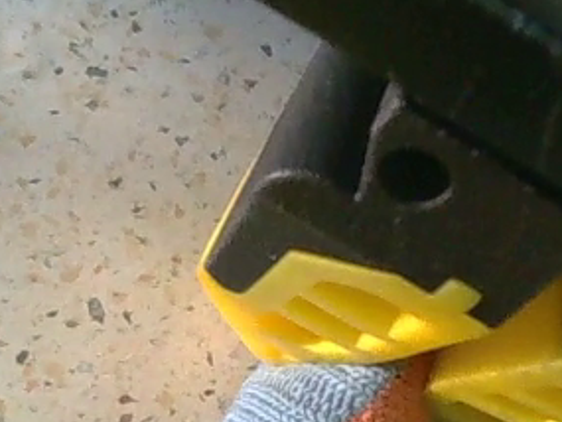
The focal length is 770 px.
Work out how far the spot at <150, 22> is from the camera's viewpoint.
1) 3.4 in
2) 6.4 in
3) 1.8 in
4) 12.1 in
2
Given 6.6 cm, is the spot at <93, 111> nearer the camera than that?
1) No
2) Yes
1
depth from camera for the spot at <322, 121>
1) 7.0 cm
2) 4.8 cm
1
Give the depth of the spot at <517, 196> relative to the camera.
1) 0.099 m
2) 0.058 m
2
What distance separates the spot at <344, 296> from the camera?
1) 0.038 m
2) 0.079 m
2
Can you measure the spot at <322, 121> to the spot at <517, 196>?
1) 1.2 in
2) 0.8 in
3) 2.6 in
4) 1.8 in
2
